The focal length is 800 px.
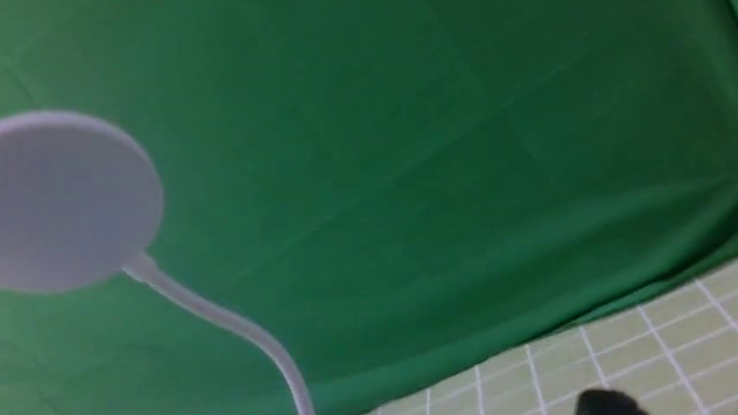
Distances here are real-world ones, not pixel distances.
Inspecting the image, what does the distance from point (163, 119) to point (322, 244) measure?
0.173m

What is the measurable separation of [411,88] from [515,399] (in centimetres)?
26.4

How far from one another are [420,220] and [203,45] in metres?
0.232

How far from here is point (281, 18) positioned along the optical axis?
653 millimetres

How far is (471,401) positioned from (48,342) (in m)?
0.409

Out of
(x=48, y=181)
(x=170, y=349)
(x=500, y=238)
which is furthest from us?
(x=170, y=349)

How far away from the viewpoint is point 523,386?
634 mm

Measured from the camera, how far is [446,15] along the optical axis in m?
0.638

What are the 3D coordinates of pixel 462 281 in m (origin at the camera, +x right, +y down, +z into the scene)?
(0.081, 0.065, 0.691)

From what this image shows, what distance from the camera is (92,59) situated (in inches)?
26.76

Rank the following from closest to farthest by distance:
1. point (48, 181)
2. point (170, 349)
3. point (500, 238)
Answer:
point (48, 181), point (500, 238), point (170, 349)

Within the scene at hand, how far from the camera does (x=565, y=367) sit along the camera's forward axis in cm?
62.4

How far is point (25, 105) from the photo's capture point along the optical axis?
69.8 cm

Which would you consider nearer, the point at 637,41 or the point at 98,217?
the point at 98,217

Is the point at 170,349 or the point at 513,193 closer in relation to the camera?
the point at 513,193

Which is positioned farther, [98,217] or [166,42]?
[166,42]

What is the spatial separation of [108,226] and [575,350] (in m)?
0.408

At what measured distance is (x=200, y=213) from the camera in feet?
2.324

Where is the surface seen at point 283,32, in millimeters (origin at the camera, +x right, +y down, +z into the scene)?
(-69, -142, 656)

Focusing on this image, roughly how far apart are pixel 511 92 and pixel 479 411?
0.849ft

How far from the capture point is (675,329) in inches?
23.34

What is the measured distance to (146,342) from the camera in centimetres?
76.2

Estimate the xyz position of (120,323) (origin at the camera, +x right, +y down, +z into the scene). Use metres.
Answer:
(-0.235, 0.110, 0.759)
